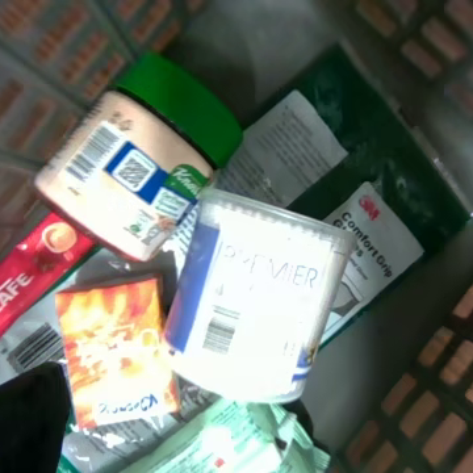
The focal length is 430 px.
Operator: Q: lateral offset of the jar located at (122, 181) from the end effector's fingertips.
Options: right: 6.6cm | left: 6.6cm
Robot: left: 6.6cm
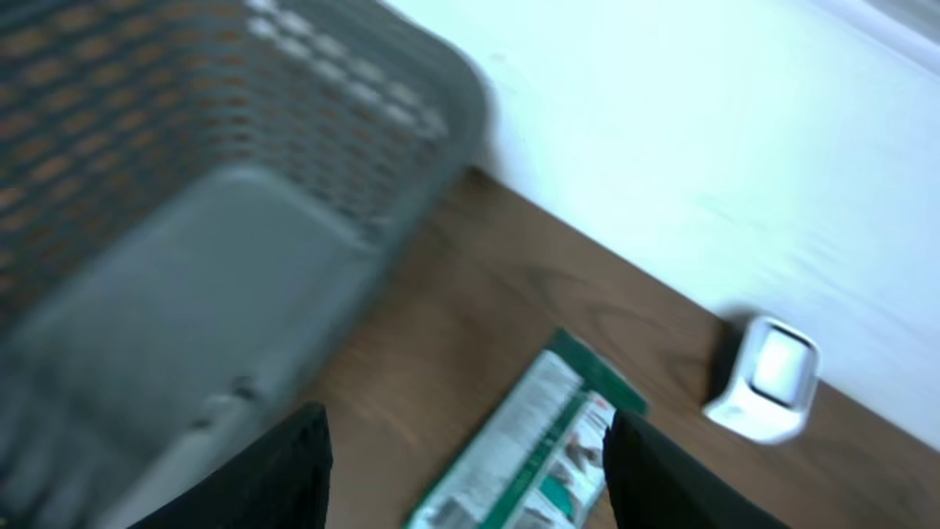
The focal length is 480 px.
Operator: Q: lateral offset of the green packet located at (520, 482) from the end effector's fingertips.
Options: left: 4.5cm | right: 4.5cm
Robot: right: 4.5cm
